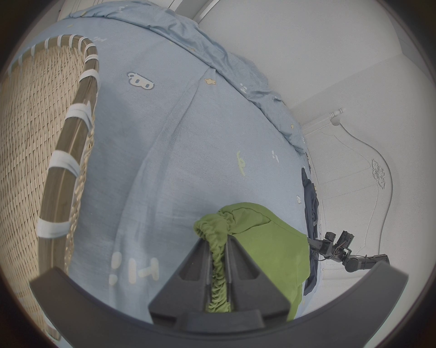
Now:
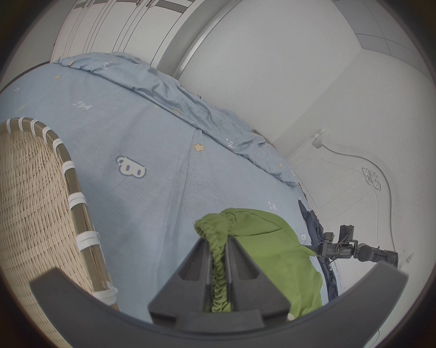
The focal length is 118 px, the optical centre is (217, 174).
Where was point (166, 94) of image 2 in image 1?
[182, 33]
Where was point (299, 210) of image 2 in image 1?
[300, 176]
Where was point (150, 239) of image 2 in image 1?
[147, 136]
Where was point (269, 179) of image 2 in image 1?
[278, 135]
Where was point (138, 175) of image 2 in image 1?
[146, 87]
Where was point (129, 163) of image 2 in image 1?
[139, 78]
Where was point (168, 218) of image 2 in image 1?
[168, 124]
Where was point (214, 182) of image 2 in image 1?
[220, 112]
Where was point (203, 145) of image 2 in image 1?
[215, 81]
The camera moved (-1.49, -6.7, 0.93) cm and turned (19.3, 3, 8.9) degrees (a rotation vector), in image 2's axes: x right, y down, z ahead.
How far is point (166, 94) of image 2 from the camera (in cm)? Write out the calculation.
Same point in image 1: (182, 33)
Lens distortion: too large to triangulate
Estimated depth ~ 35.9 cm
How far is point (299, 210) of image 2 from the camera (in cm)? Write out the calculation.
Same point in image 1: (300, 176)
Lens distortion: too large to triangulate
Estimated depth ~ 53.5 cm
